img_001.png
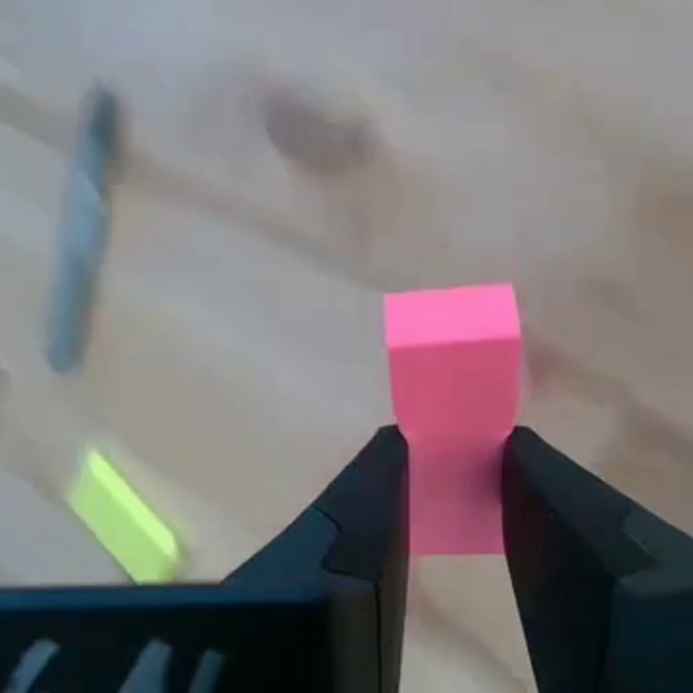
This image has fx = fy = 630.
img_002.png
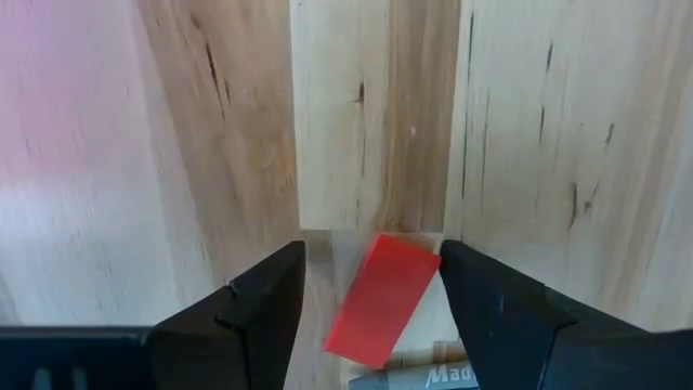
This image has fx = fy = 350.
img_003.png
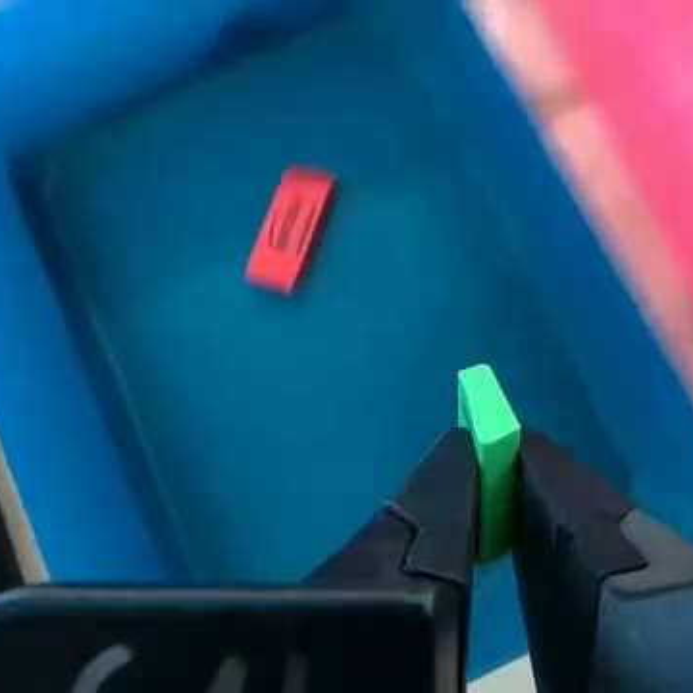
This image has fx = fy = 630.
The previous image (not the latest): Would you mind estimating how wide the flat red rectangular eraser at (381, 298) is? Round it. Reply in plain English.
Probably around 0.02 m.

